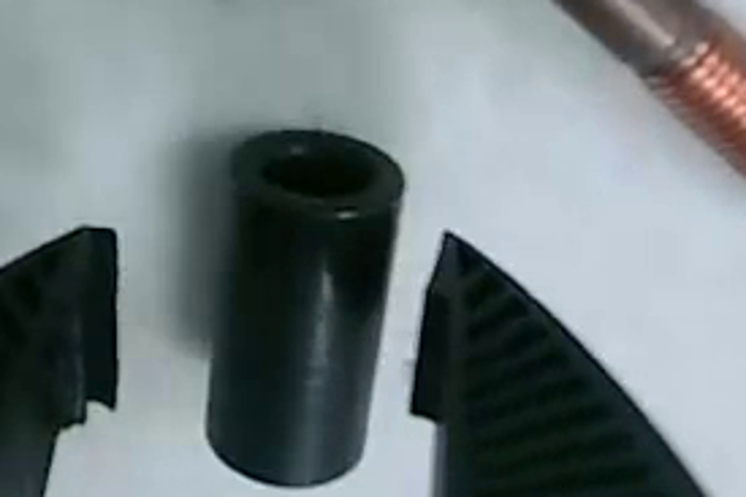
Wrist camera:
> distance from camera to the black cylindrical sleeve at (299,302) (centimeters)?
12.1
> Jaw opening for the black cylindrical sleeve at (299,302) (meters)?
0.017
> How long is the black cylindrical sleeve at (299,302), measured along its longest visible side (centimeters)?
3.8
